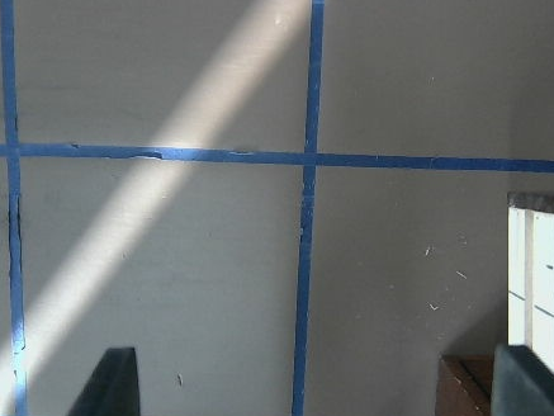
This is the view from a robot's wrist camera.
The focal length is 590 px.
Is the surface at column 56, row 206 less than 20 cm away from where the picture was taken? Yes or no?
No
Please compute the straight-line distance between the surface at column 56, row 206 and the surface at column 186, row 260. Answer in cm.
11.3 cm
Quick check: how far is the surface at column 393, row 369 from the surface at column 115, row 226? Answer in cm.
26.0 cm
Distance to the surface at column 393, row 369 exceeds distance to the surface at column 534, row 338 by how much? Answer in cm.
15.4 cm
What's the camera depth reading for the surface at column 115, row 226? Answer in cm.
47.9 cm
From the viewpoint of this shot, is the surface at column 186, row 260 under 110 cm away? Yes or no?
Yes
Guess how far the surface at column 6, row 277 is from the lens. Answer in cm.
48.6 cm
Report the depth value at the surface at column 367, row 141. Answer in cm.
46.9 cm
